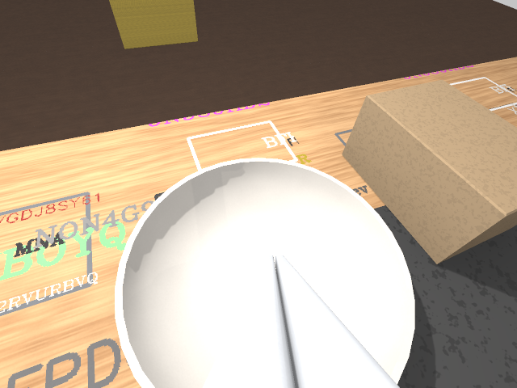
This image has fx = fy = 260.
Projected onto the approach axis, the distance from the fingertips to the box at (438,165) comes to 24 millimeters.
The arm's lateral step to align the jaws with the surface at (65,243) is 120 millimeters to the left.
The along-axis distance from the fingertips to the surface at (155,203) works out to 18 millimeters.
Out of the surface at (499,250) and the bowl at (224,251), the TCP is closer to the bowl.
